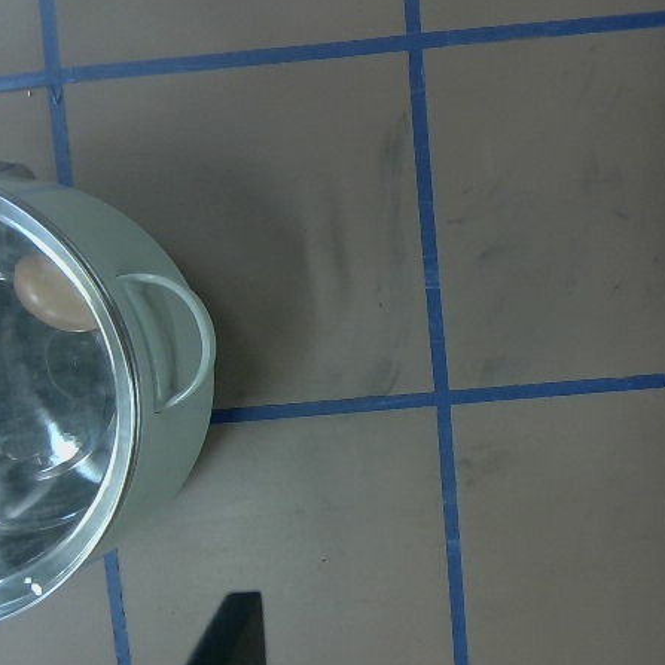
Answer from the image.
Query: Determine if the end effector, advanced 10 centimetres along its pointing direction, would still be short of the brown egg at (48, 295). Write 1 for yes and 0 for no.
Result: 1
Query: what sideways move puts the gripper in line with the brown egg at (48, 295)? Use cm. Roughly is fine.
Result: 23 left
